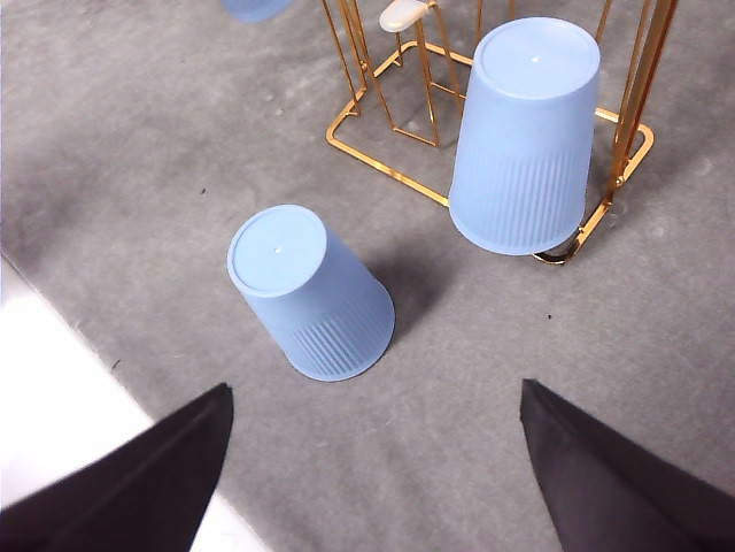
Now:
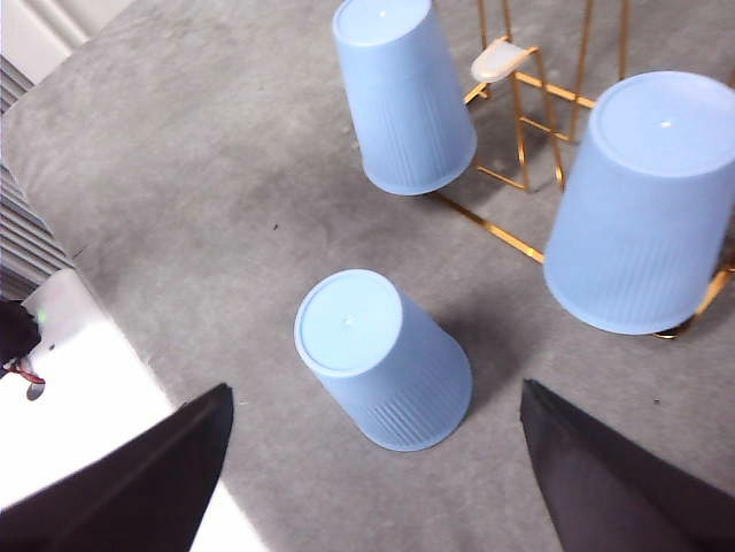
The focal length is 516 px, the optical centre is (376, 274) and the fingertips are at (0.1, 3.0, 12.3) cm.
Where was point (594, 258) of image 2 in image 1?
[487, 180]
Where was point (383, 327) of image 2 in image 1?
[310, 251]
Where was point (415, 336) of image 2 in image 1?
[340, 261]
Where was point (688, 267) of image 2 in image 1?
[564, 184]
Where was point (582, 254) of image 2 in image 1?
[478, 178]
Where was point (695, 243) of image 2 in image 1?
[567, 160]
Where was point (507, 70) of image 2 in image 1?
[410, 20]
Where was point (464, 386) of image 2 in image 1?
[387, 317]
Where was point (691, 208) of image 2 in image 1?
[561, 126]
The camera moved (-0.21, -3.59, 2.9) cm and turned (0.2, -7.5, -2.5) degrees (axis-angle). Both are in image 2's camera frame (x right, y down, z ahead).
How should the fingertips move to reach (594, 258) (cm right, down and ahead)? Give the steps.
In image 1: (487, 180)
Lens distortion: small
Corrected for the turn = (487, 180) rotated by (-0.2, 7.5, 2.5) degrees = (564, 185)
Shift in y = 185 - 258 = -73 px
Pixels from centre = 185 - 274 = -89 px
Depth = (focal length * move down - pixels from centre * move ahead) / shift = (516 * (-3.59) - (-89) * 2.9) / (-73) = (-1852.44 - (-258.1)) / (-73) = -1594.34 / (-73) = 21.8 cm
Right of the camera = (x - centre x) * depth / focal length = (594 - 376) * 21.8 / 516 = 9.2 cm
Down from the camera = (y - centre y) * depth / focal length = (258 - 274) * 21.8 / 516 = -0.7 cm
From the fingertips = (right, down, depth) - fingertips = (9.2, -0.7, 21.8) - (0.1, 3.0, 12.3) = (9.1, -3.7, 9.5) cm
Would the fingertips close on that exact spot? no
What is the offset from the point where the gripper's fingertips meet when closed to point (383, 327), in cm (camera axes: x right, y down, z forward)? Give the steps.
In image 1: (310, 251)
Lens distortion: small
Corrected for the turn = (310, 251) rotated by (-0.2, 7.5, 2.5) degrees = (379, 252)
Shift in y = 252 - 327 = -75 px
Pixels from centre = 252 - 274 = -22 px
Depth = (focal length * move down - pixels from centre * move ahead) / shift = (516 * (-3.59) - (-22) * 2.9) / (-75) = (-1852.44 - (-63.8)) / (-75) = -1788.64 / (-75) = 23.8 cm
Right of the camera = (x - centre x) * depth / focal length = (383 - 376) * 23.8 / 516 = 0.3 cm
Down from the camera = (y - centre y) * depth / focal length = (327 - 274) * 23.8 / 516 = 2.4 cm
From the fingertips = (right, down, depth) - fingertips = (0.3, 2.4, 23.8) - (0.1, 3.0, 12.3) = (0.2, -0.6, 11.5) cm
Would the fingertips close on that exact spot? no
